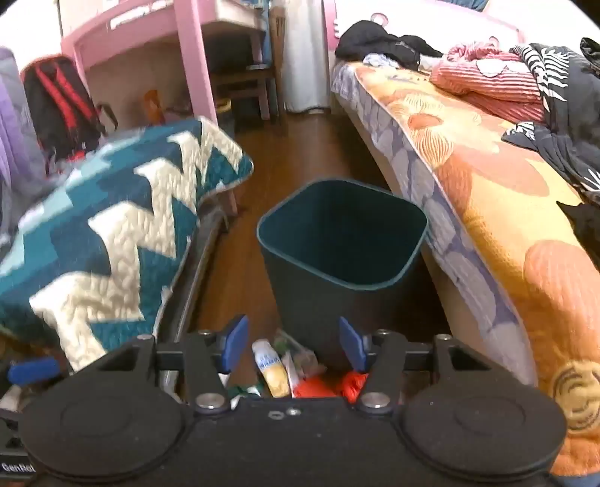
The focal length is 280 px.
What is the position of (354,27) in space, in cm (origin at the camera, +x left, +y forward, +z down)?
(-32.3, 111.0, -123.2)

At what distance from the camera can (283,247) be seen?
484mm

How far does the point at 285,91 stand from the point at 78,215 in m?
1.681

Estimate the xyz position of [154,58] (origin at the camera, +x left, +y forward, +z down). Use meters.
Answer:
(0.719, 1.030, -1.009)

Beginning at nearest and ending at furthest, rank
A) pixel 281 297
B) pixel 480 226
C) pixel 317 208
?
pixel 480 226 < pixel 281 297 < pixel 317 208

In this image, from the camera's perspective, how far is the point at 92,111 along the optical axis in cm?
59.3

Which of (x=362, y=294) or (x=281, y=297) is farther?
(x=281, y=297)

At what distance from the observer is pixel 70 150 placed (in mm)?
517

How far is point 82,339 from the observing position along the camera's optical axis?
8.62 inches

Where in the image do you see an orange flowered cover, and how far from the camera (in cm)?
(499, 210), 26.2 cm

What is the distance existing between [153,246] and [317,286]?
0.830ft

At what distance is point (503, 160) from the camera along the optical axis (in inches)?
12.87

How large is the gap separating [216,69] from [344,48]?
673mm

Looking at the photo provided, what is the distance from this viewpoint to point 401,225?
1.502 ft

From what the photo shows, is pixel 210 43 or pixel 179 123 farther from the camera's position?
pixel 210 43

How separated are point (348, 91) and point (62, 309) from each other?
48.23 inches

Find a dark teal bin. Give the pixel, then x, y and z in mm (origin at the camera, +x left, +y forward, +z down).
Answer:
(338, 259), at (-91, 591, 8)

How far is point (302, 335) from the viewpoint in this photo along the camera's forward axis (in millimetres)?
483

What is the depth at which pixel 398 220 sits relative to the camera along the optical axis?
45.8 cm
